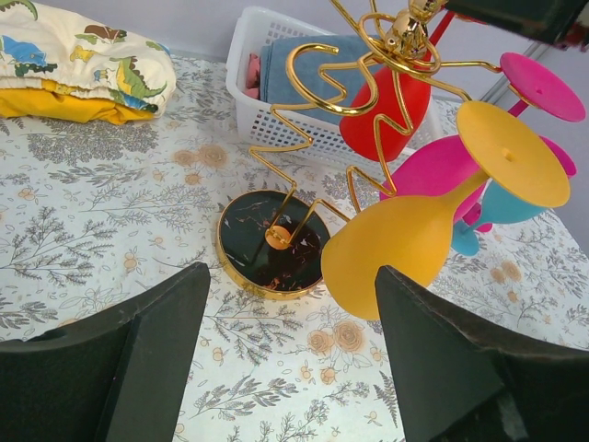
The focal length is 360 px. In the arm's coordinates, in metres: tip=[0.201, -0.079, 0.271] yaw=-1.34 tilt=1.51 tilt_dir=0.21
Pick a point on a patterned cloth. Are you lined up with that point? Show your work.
Patterned cloth: pixel (109, 207)
Where the gripper would land if it went straight down: (203, 393)
Error right in the picture ≈ -0.141 m
Error up in the picture ≈ 0.194 m
Picture right, in the arm's axes = (cos(yaw), sin(yaw)) = (cos(-1.34), sin(-1.34)) = (0.229, -0.973)
Picture up, in the arm's axes = (-sin(yaw), cos(yaw)) = (0.973, 0.229)
Move = error right × picture right + error up × picture up = -0.141 × (0.229, -0.973) + 0.194 × (0.973, 0.229) = (0.156, 0.182) m
Target = tip + move = (0.201, -0.079) + (0.156, 0.182) = (0.357, 0.103) m
Length of the move = √(0.156² + 0.182²) = 0.240 m
Lined up (within 0.02 m)? 0.240 ≥ 0.02, so no
